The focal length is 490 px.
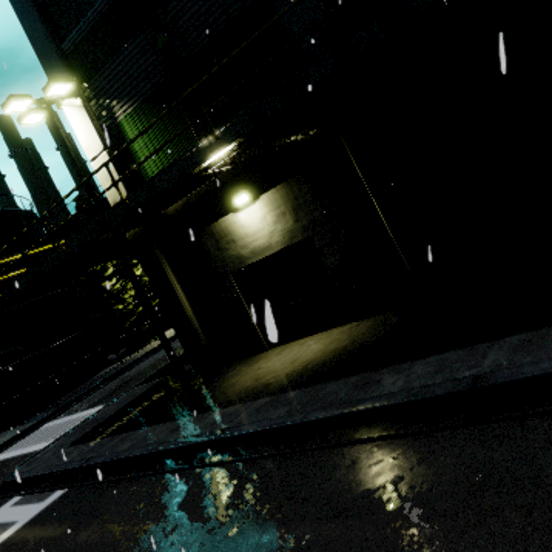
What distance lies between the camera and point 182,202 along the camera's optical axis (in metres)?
14.0

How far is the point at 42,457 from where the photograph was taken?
15938mm

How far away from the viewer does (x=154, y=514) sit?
8.49m

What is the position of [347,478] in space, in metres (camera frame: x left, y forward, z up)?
(-0.90, 6.50, -2.46)

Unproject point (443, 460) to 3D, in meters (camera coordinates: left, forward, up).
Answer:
(-1.89, 5.82, -2.02)

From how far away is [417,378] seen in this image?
7.49 meters

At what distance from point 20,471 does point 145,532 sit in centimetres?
954

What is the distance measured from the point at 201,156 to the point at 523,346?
6297mm

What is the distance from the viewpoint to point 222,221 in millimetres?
13476

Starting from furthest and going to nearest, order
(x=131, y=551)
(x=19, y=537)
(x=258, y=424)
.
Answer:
(x=19, y=537)
(x=258, y=424)
(x=131, y=551)

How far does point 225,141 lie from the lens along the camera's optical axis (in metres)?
8.85

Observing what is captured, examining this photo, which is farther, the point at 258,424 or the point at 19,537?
the point at 19,537

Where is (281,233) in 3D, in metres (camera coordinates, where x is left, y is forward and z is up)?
(-0.14, 12.58, 1.15)

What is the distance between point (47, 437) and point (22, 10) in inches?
622

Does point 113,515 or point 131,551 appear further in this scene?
point 113,515

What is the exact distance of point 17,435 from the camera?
23.7 m

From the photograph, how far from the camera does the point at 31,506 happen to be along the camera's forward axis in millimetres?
12498

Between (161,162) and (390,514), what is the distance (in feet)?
36.7

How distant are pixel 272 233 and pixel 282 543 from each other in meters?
7.92

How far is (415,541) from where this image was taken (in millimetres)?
4890

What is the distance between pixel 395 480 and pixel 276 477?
2.14 meters

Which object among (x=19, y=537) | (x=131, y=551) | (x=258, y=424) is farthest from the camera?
(x=19, y=537)
